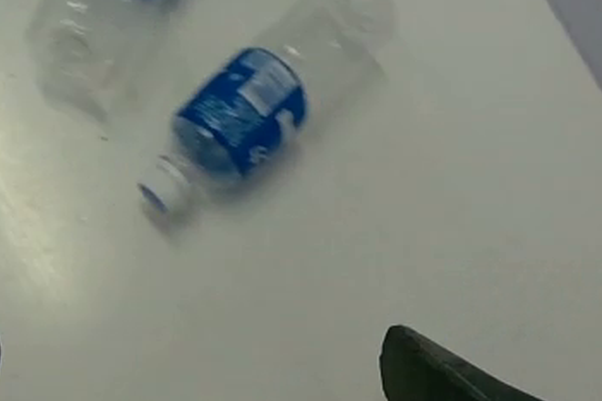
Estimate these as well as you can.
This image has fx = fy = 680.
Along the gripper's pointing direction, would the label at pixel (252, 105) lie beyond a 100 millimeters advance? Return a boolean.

True

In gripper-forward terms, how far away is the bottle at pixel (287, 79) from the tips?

272 millimeters.

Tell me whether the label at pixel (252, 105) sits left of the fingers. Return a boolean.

False

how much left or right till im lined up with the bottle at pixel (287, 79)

50 millimeters to the right.

